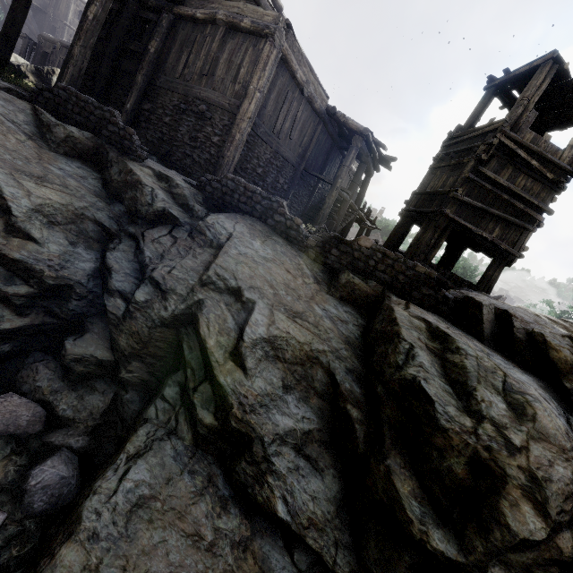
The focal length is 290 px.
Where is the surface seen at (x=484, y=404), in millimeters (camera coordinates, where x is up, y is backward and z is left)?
(-1449, -3525, -2440)

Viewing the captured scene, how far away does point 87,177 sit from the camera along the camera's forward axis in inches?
262

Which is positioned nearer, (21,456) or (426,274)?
(21,456)

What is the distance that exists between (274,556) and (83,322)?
17.0 ft

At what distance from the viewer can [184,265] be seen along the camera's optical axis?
225 inches

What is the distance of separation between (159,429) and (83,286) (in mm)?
3278

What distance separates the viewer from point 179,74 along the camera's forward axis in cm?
1022

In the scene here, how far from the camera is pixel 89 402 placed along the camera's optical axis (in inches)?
206

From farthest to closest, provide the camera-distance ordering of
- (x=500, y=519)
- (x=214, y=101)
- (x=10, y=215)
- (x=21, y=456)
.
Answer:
(x=214, y=101) > (x=10, y=215) > (x=21, y=456) > (x=500, y=519)

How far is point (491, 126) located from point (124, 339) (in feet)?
44.9

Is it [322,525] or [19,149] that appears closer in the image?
[322,525]

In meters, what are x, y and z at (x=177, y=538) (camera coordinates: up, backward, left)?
(-3.07, -3.49, 1.32)

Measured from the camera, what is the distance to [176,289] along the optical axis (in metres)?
5.36

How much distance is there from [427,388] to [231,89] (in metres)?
10.4

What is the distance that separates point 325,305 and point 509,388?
3.12m

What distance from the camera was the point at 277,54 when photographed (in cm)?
902

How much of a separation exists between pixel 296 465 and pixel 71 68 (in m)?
12.7

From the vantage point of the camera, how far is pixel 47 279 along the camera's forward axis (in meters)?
5.17

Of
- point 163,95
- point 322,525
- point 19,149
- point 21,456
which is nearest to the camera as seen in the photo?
point 322,525

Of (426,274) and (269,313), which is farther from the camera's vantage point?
(426,274)

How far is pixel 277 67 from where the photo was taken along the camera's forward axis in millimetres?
9680

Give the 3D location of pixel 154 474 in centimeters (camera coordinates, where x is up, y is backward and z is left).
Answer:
(-254, -386, 178)

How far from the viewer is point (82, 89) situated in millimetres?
12297
